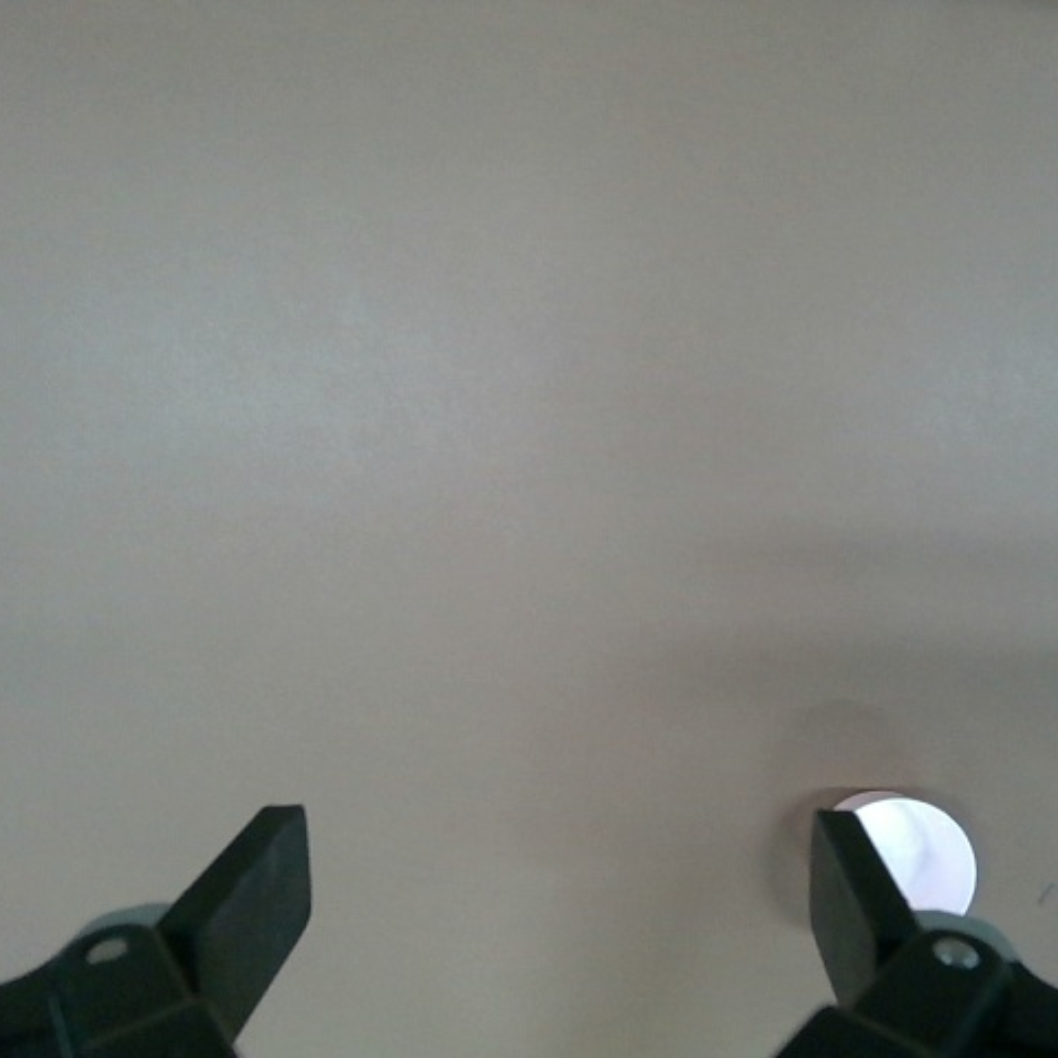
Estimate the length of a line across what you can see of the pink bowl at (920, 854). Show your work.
Real size ≈ 10.4 cm
Opposite edges: (884, 798), (968, 908)
Apparent size = √((968 - 884)² + (908 - 798)²) = 138 px
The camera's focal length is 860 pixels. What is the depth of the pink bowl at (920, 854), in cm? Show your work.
Depth = focal length · real size / apparent size = 860 · 10.4 / 138 = 64.8 cm
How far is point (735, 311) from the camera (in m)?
0.611
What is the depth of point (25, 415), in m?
0.605
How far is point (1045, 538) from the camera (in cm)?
63.5
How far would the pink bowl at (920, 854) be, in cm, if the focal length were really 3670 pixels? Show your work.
Depth = focal length · real size / apparent size = 3670 · 10.4 / 138 = 276.6 cm
